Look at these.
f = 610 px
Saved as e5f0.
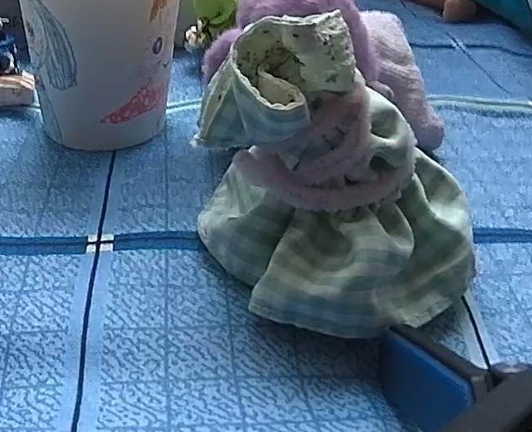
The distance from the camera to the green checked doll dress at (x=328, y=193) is 16 centimetres.
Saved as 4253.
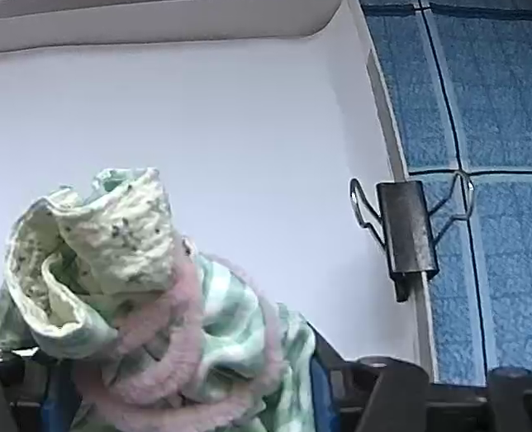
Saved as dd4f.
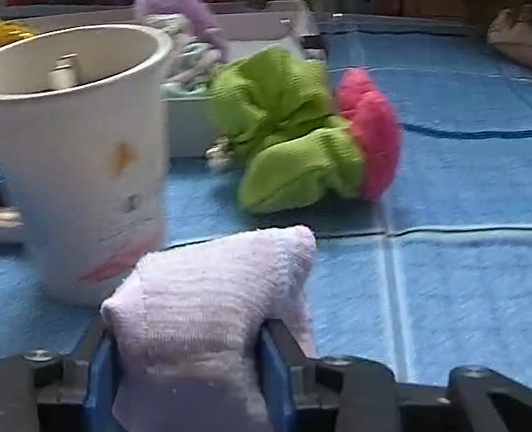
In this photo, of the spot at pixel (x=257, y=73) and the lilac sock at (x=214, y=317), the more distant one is the spot at pixel (x=257, y=73).
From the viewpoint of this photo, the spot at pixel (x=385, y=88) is 39 centimetres away.
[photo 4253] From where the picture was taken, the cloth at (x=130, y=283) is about 10 centimetres away.
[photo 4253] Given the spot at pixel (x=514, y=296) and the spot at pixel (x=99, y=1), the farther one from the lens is the spot at pixel (x=99, y=1).
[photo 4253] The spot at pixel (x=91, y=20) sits 27 centimetres from the camera.
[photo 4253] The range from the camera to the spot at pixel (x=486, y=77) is 27 centimetres.
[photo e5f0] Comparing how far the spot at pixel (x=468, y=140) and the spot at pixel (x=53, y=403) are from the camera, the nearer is the spot at pixel (x=53, y=403).
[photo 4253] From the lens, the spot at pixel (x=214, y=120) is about 25 centimetres away.
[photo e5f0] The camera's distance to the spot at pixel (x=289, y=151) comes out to 16 centimetres.
